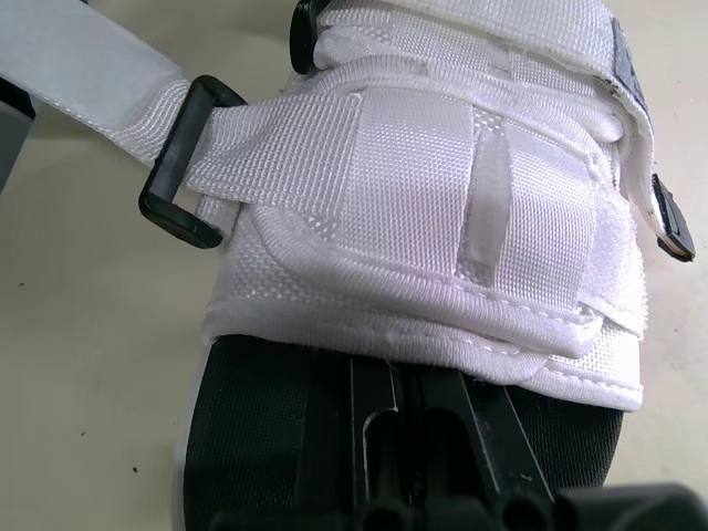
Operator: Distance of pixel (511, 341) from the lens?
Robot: 69 mm.
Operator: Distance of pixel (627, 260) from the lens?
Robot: 81 mm.
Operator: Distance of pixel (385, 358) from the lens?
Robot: 67 mm.
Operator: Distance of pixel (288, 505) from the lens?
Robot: 56 mm.
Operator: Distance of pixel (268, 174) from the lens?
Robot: 72 mm.
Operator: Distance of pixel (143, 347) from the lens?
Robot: 130 mm.
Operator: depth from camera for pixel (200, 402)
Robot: 71 mm.
